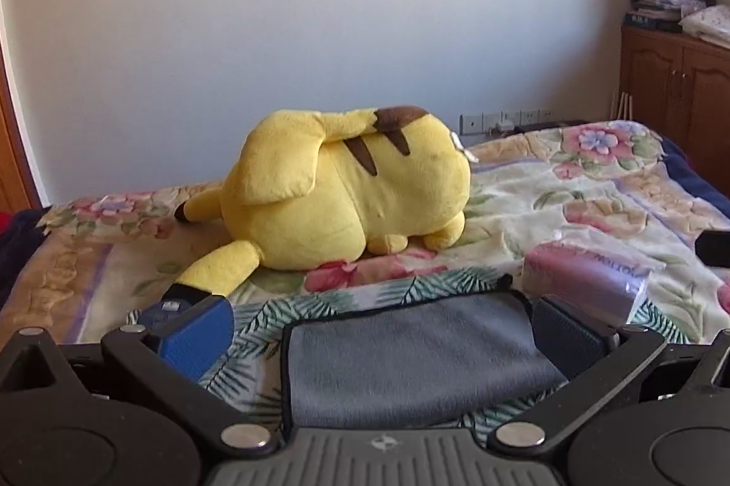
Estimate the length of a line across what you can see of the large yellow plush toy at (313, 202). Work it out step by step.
Real size ≈ 22.6 cm
Opposite edges: (293, 110), (326, 262)
Size in the image = √((326 − 293)² + (262 − 110)²) = 156 px
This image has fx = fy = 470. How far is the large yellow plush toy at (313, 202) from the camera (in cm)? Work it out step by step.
Depth = focal length × real size / size in the image = 470 × 22.6 / 156 = 68.1 cm
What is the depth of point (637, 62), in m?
1.66
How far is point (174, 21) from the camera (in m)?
1.42
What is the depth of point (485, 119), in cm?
179.2
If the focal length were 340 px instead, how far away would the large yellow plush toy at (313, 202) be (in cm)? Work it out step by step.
Depth = focal length × real size / size in the image = 340 × 22.6 / 156 = 49.3 cm
